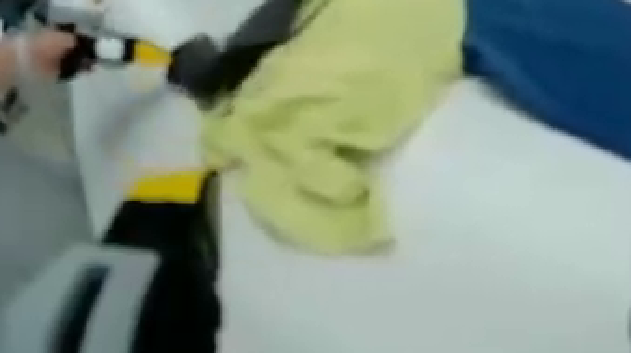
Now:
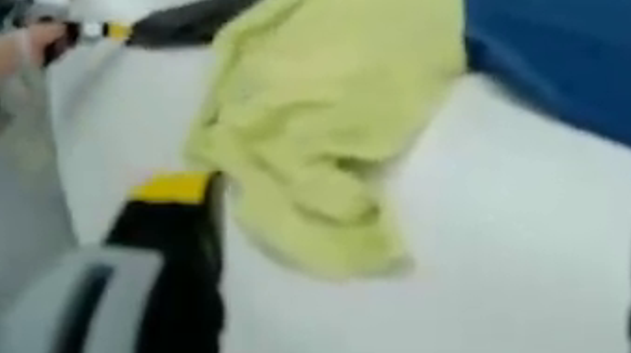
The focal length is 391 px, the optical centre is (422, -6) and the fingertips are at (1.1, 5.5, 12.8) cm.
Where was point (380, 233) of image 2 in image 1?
[370, 215]
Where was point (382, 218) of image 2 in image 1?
[373, 202]
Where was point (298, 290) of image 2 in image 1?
[293, 266]
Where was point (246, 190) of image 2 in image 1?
[253, 172]
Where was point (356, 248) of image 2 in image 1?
[349, 227]
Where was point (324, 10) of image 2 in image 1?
[337, 12]
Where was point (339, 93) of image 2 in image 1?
[344, 90]
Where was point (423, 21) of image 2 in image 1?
[427, 27]
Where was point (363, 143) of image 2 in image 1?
[362, 134]
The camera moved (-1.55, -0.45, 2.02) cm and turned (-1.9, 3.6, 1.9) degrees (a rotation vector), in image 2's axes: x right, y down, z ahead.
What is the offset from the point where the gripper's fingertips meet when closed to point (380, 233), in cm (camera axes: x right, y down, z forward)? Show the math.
In image 1: (370, 215)
Lens distortion: too large to triangulate
Depth by eye ≈ 18.1 cm
Right of the camera ≈ -2.2 cm
Down from the camera ≈ 12.8 cm
Offset = (right, down, depth) − fingertips = (-2.2, 12.8, 18.1) − (1.1, 5.5, 12.8) = (-3.3, 7.3, 5.3) cm
Between the fingers? no
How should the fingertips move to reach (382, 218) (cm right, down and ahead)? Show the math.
In image 1: (373, 202)
Lens distortion: too large to triangulate
Depth by eye ≈ 18.8 cm
Right of the camera ≈ -2.2 cm
Down from the camera ≈ 12.2 cm
Offset = (right, down, depth) − fingertips = (-2.2, 12.2, 18.8) − (1.1, 5.5, 12.8) = (-3.3, 6.7, 6.0) cm
Between the fingers? no
